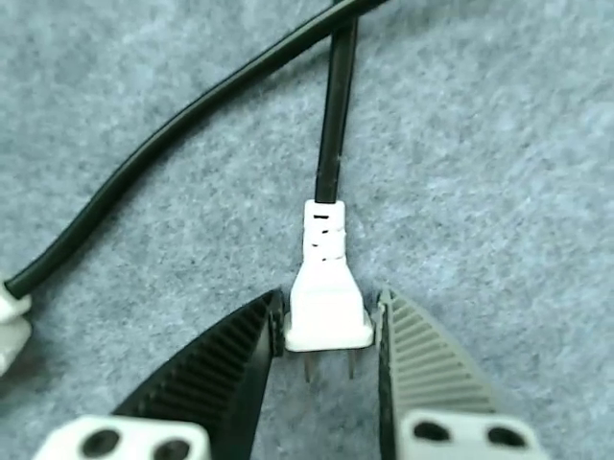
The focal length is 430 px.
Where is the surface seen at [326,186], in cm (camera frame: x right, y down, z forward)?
(0.5, -1.0, 10.3)

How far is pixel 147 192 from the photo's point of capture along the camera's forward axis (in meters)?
0.10

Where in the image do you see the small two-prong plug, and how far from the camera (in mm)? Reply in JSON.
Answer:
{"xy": [326, 288], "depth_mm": 110}

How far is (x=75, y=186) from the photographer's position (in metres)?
0.10

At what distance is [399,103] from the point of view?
3.93 inches

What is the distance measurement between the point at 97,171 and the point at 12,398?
0.249 ft

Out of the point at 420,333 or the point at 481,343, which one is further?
the point at 481,343

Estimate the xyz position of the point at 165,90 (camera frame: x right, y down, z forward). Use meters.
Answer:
(-0.030, -0.030, 0.093)

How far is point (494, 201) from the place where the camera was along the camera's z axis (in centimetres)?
11.3

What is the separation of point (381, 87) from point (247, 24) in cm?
3.2

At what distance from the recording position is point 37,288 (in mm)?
110

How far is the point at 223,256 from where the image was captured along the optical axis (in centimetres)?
11.2

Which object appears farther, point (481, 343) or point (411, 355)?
point (481, 343)

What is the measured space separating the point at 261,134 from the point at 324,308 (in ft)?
0.15

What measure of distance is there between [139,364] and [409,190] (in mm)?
89

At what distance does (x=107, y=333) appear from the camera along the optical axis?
0.12 m

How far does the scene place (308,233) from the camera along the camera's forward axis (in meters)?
0.11
